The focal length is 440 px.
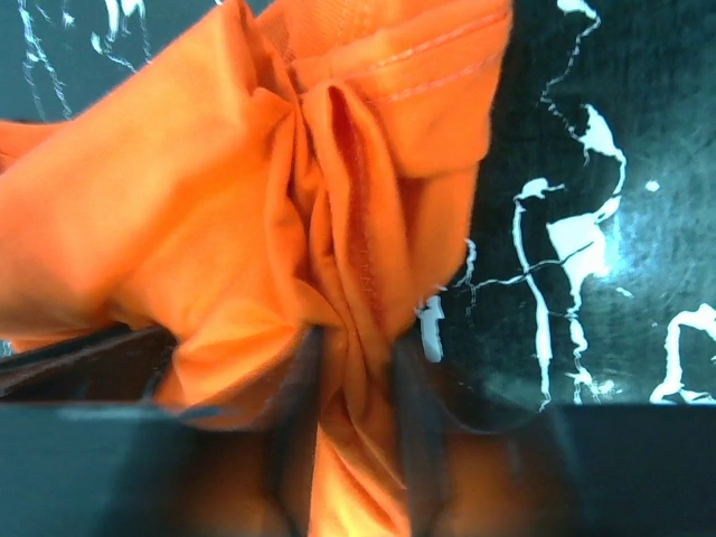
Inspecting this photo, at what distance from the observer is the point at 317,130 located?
4.66 inches

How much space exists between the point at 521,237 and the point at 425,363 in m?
0.051

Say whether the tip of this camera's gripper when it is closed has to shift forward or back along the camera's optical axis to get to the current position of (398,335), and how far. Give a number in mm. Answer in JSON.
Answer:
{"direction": "back", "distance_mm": 20}

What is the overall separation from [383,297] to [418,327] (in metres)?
0.027

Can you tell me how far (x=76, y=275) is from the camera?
0.147m

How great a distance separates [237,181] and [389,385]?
0.251 feet

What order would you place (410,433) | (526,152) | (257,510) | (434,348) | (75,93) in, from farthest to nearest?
(75,93) → (434,348) → (526,152) → (410,433) → (257,510)

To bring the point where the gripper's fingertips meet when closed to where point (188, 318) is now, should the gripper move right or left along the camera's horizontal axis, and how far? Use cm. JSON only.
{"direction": "left", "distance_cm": 6.1}

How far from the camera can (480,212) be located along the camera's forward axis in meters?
0.130

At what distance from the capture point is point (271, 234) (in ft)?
0.414

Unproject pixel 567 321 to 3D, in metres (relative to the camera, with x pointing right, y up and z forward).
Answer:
(0.061, -0.014, 0.130)

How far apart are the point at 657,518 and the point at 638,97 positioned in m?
0.110

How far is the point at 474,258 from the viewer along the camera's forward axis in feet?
0.443

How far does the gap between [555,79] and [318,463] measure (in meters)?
0.130

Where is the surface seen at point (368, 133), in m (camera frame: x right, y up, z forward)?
(0.002, 0.036, 0.113)

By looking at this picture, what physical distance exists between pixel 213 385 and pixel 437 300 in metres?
0.085

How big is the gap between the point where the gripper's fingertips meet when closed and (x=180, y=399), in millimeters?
75

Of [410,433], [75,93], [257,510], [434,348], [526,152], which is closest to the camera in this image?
[257,510]

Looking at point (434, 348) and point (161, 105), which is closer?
point (161, 105)

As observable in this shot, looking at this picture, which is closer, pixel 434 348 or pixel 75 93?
pixel 434 348

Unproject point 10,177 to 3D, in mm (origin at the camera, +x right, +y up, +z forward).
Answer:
(-112, 31, 138)

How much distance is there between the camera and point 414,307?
13.1cm

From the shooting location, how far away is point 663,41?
103 millimetres

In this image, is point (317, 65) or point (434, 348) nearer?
point (317, 65)

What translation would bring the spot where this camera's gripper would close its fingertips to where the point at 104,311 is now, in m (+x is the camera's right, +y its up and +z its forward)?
(-0.095, 0.005, 0.014)

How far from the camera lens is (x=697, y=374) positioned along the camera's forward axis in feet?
0.395

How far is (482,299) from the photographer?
0.452ft
